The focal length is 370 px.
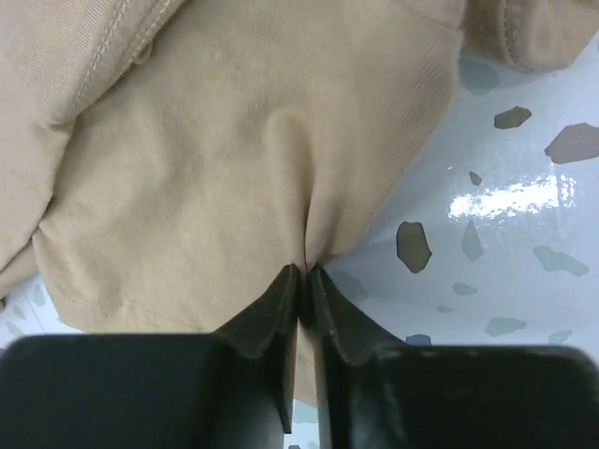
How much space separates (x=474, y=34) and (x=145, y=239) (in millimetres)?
143

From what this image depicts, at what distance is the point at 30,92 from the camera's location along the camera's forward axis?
0.397ft

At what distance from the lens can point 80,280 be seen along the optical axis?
17.2 centimetres

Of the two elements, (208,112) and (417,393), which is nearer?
(417,393)

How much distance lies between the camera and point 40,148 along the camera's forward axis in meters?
0.138

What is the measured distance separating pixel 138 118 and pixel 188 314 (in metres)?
0.086

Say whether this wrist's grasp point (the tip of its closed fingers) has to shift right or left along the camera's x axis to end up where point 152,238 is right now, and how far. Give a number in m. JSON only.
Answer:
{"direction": "left", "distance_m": 0.065}

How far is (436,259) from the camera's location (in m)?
0.135

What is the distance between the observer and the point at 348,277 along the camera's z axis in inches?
5.79

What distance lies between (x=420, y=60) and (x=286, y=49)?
0.137 ft

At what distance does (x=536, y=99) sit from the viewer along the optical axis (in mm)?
110

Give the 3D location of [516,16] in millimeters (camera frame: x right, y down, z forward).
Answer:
(54, -55, 93)

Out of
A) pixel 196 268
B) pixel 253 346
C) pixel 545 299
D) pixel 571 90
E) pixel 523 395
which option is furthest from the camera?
pixel 196 268

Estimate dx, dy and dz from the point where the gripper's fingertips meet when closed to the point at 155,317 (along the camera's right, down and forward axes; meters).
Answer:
(-0.070, 0.023, 0.024)

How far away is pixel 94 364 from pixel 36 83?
125 millimetres

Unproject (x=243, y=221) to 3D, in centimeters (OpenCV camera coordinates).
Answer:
(-2.4, -0.4, 14.2)

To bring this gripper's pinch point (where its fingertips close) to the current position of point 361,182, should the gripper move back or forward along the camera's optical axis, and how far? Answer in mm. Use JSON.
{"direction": "back", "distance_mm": 28}

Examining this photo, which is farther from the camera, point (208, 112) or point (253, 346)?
point (208, 112)

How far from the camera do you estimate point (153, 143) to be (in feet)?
0.456

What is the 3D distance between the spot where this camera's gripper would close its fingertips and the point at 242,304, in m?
0.031

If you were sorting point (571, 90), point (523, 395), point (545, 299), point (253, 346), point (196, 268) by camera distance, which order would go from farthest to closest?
point (196, 268) → point (545, 299) → point (571, 90) → point (253, 346) → point (523, 395)

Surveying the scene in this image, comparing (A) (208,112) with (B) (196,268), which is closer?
(A) (208,112)

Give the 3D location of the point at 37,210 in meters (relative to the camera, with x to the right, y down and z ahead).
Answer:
(-0.118, -0.008, 0.159)

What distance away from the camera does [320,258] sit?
0.452 ft

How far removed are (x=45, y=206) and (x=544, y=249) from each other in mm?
197

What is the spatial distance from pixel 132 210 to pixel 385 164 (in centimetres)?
10.4

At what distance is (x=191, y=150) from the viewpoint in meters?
0.138
